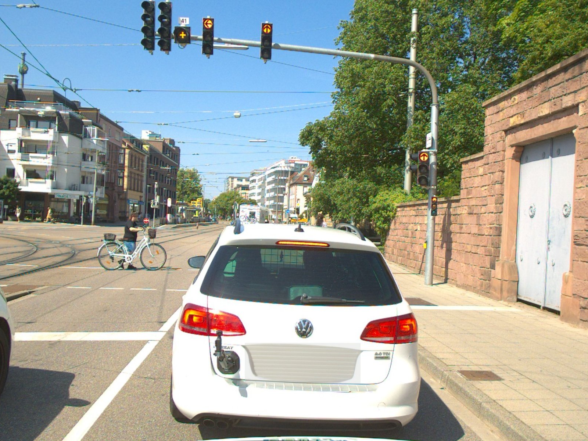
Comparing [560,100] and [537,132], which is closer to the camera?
[560,100]

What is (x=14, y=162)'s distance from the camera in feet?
226

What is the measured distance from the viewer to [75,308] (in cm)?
942

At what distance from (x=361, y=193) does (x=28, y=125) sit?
46.6 metres

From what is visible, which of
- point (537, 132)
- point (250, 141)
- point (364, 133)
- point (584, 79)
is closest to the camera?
point (584, 79)

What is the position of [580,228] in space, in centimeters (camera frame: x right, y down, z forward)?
(426, 10, 895)

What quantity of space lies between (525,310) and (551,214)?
1.67 m

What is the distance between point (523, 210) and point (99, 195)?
7209 centimetres

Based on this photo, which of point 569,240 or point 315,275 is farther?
point 569,240

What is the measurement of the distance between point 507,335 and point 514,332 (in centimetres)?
31

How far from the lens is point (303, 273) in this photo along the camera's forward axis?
4124 millimetres

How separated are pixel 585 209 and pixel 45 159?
67.4 metres

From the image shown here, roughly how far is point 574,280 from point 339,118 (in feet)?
54.1

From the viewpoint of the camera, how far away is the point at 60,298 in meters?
10.5

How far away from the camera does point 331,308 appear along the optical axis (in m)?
3.64

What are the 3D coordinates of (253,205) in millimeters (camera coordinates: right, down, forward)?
(-4345, -1566, 63649)

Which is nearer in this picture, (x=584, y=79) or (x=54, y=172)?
(x=584, y=79)

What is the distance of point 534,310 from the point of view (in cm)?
1026

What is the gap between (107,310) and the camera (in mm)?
9209

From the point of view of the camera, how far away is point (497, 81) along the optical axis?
23861 mm

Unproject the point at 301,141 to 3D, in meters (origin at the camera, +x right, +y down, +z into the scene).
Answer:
(0.33, -3.54, 27.94)

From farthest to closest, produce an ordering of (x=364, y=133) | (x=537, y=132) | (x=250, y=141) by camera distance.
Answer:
(x=250, y=141)
(x=364, y=133)
(x=537, y=132)

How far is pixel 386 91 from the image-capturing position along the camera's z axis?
22.8 m
